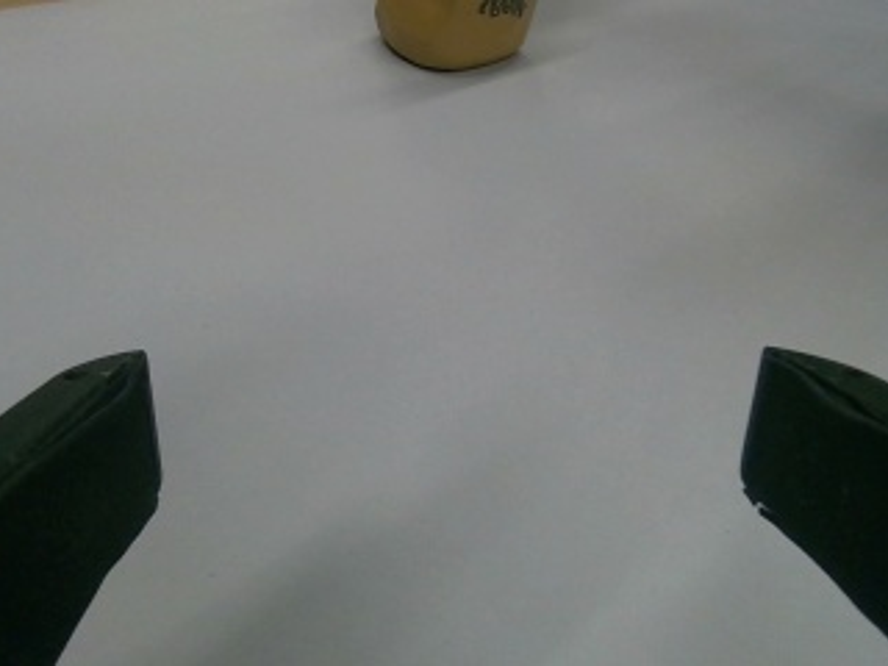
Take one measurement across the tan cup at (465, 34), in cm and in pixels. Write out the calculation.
Actual size: about 7.5 cm
Opposite edges: (384, 34), (525, 34)
Size in the image = 525 - 384 = 141 px
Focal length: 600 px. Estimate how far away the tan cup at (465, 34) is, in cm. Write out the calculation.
Distance = focal length * actual size / size in the image = 600 * 7.5 / 141 = 31.9 cm
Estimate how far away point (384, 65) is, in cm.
31.3
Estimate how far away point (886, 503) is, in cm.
6.5
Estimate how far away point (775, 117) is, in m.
0.31
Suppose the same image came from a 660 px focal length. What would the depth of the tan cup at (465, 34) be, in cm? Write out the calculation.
Distance = focal length * actual size / size in the image = 660 * 7.5 / 141 = 35.1 cm
